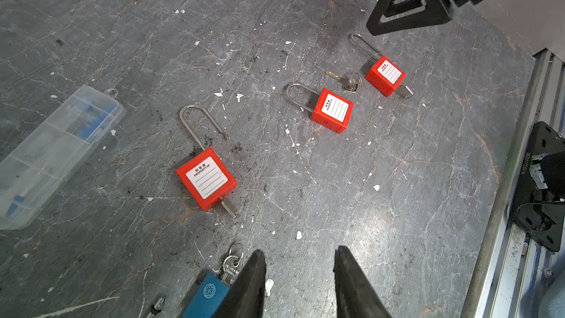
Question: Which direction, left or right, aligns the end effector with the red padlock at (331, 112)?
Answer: My answer: right.

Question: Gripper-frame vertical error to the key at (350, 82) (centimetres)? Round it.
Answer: The gripper should go 2 cm up.

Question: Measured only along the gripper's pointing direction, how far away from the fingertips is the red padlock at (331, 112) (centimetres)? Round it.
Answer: That'd be 19 cm.

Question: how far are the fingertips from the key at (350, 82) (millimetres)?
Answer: Around 264 mm, I'd say.

